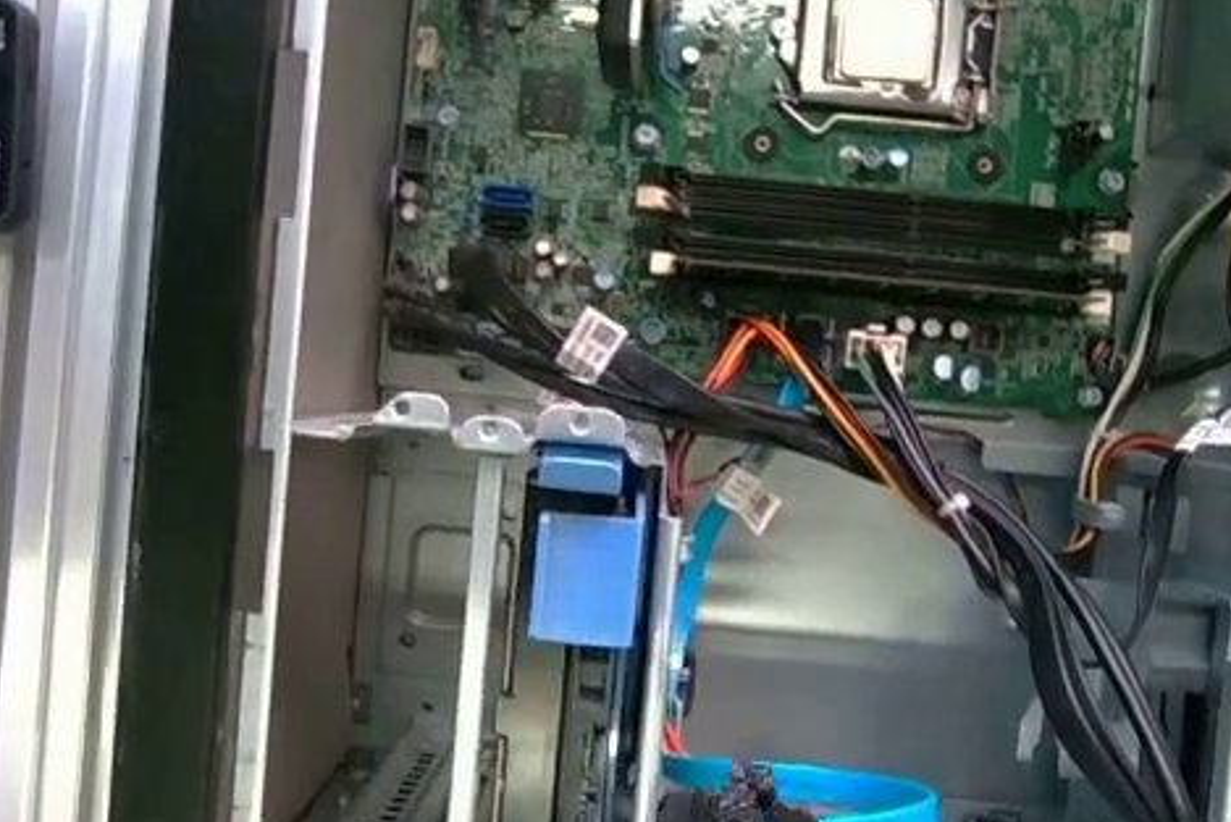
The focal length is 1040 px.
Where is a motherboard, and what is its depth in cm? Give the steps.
Pixel: (786, 53)
Endpoints: (414, 37), (1143, 105)
Size in pixels = sqrt((1143 - 414)^2 + (105 - 37)^2) = 732 px
True size: about 24.4 cm
Depth = focal length * true size / size in pixels = 1040 * 24.4 / 732 = 34.7 cm
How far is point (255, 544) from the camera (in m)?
0.198
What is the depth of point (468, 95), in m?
0.344
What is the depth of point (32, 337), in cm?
36.5
